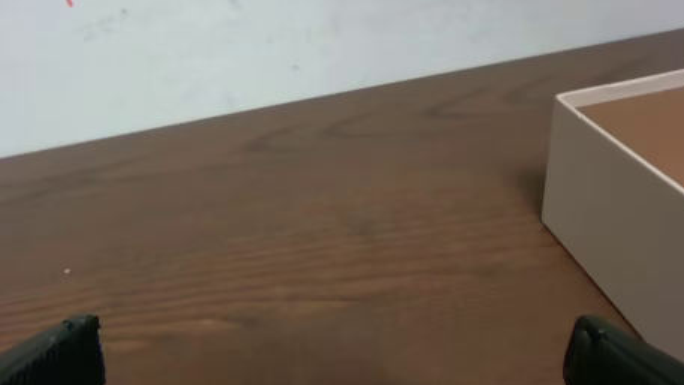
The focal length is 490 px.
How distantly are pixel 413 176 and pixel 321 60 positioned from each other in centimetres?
21.9

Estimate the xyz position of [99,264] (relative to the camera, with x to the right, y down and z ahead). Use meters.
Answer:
(-0.198, 0.058, 0.391)

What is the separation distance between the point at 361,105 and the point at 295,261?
26.1 centimetres

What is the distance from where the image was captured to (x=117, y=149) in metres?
0.563

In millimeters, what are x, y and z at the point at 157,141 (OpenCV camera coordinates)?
(-217, -60, 563)

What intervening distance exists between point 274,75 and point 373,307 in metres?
0.352

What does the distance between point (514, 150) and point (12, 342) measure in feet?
1.404

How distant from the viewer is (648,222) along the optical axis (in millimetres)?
247

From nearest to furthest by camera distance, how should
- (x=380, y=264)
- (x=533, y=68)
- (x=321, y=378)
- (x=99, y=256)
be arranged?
1. (x=321, y=378)
2. (x=380, y=264)
3. (x=99, y=256)
4. (x=533, y=68)

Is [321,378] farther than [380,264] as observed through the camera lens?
No

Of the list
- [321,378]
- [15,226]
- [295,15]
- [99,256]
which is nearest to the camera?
[321,378]

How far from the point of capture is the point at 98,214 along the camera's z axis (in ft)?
1.485

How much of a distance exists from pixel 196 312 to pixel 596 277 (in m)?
0.261

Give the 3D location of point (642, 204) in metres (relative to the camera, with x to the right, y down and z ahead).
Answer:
(0.151, 0.006, 0.248)

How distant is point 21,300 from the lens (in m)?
0.367

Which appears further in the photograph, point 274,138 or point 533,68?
point 533,68

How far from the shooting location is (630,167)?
0.250 m

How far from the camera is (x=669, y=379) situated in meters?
0.073

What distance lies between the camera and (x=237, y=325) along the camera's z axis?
1.053 ft

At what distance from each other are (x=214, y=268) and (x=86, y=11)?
1.117 feet

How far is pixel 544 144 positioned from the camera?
449 mm

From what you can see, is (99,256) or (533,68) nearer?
(99,256)

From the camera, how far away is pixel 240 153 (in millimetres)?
512
